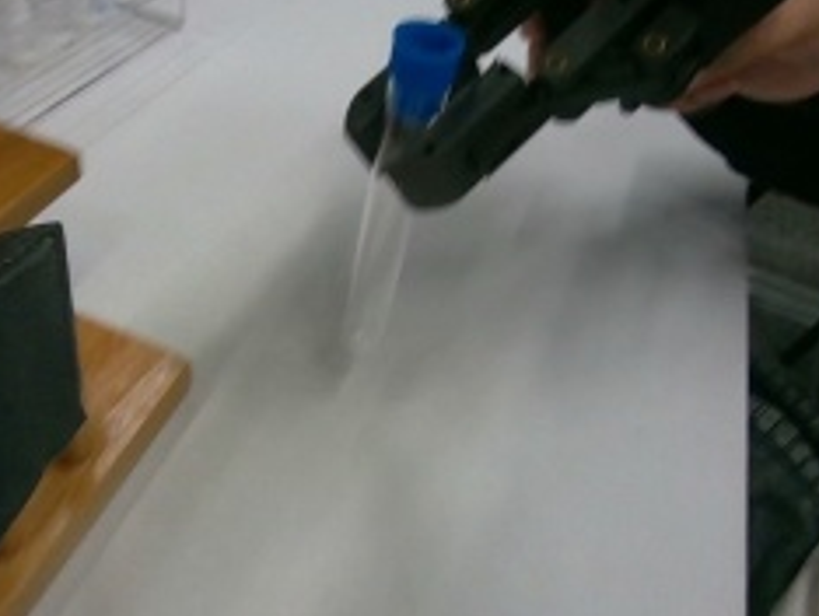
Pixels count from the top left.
Determine the length of the blue cap at (428, 50). I need it in inches.
0.9 in.

Not the length, the width: how wide is the blue cap at (428, 50) (inches)?
0.6 in.

Estimate depth: the blue cap at (428, 50). I need it in inches.
7.2 in.

